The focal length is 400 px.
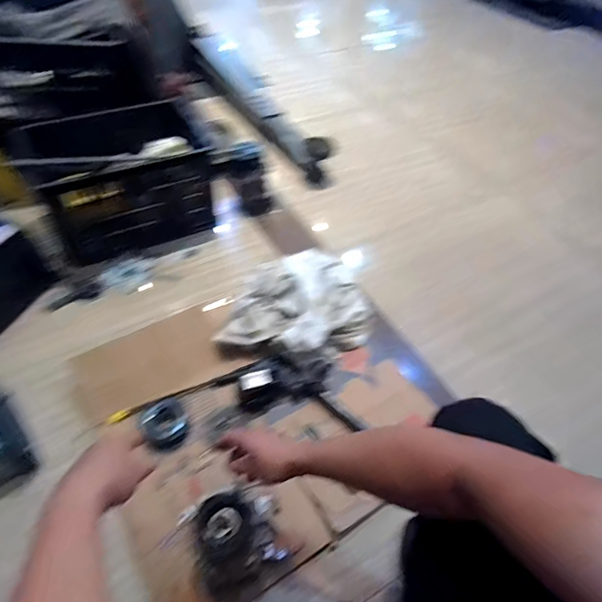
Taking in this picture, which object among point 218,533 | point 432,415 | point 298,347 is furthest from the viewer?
point 298,347

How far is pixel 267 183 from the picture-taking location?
1457 mm

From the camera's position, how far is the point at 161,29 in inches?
77.78

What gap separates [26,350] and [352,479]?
1009mm

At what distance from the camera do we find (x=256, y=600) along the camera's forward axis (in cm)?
69.7

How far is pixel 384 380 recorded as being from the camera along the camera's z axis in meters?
0.978

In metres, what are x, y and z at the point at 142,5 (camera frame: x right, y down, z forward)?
(-0.544, -1.010, 1.380)

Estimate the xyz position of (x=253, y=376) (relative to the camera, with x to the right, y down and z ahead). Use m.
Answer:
(-0.108, 0.171, 0.897)

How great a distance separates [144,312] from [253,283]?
39.3 cm

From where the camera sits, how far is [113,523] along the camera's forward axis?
735mm

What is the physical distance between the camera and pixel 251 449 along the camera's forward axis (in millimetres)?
544

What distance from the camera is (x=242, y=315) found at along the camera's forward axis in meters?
1.023

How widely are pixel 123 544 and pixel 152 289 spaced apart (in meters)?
0.730

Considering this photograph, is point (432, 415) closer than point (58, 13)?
Yes

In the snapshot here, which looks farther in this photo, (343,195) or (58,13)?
(343,195)

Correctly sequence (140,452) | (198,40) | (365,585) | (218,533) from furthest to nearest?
(198,40), (140,452), (365,585), (218,533)

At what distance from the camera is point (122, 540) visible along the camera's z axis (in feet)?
2.390

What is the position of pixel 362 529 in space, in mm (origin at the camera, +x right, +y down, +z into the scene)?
(118, 441, 762)

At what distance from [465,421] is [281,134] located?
147.6 cm

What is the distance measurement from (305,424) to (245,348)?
0.764 feet

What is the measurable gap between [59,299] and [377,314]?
93.2 centimetres

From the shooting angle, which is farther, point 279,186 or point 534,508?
point 279,186

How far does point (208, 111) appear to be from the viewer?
83.25 inches
